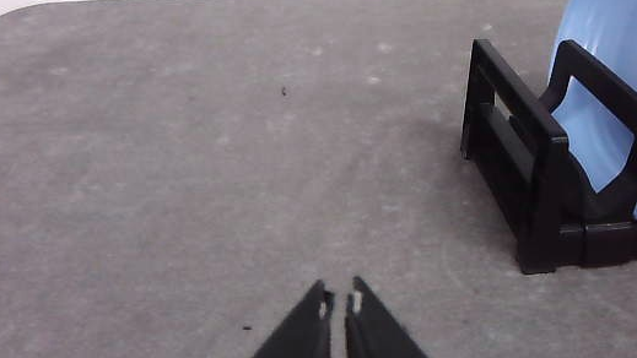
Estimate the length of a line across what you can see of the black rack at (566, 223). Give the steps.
True size ≈ 12.7 cm
Opposite edges: (575, 42), (596, 264)
Size in the image = √((596 − 575)² + (264 − 42)²) = 223 px
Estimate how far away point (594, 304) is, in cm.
26.4
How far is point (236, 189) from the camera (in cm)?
35.3
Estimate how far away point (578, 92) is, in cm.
34.1
